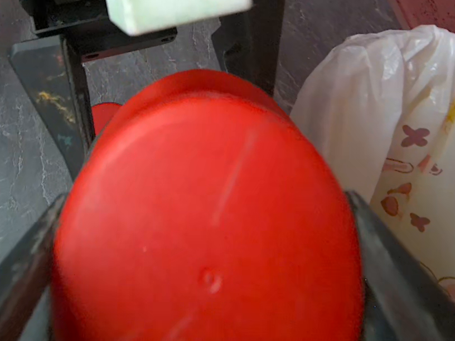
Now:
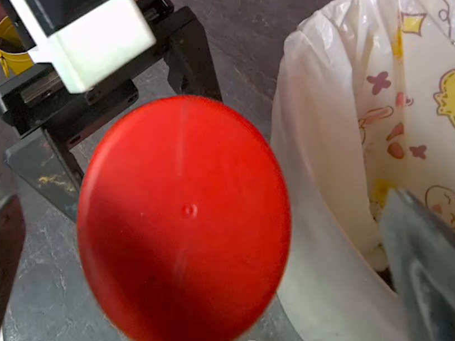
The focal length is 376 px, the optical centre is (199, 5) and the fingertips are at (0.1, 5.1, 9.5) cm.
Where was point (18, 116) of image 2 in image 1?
[40, 6]
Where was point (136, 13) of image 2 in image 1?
out of view
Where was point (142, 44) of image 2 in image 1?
[234, 3]
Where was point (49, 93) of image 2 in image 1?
out of view
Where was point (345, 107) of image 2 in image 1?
[376, 147]
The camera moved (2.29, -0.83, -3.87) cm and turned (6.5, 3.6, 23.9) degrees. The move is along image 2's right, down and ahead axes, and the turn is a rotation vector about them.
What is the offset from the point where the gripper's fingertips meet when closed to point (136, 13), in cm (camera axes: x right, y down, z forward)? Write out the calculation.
Same point in image 1: out of view, so can't triangulate
Depth ≈ 13.9 cm
Right of the camera = (x - centre x) · depth / focal length = (136 - 199) · 13.9 / 376 = -2.3 cm
Down from the camera = (y - centre y) · depth / focal length = (13 - 5) · 13.9 / 376 = 0.3 cm
From the fingertips = (right, down, depth) - fingertips = (-2.3, 0.3, 13.9) - (0.1, 5.1, 9.5) = (-2.4, -4.8, 4.4) cm
Between the fingers? no
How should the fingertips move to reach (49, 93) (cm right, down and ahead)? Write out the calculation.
Same point in image 1: out of view, so can't triangulate
Depth ≈ 19.3 cm
Right of the camera ≈ -7.7 cm
Down from the camera ≈ 4.2 cm
From the fingertips = (right, down, depth) - fingertips = (-7.7, 4.2, 19.3) - (0.1, 5.1, 9.5) = (-7.8, -0.9, 9.8) cm
Between the fingers? no
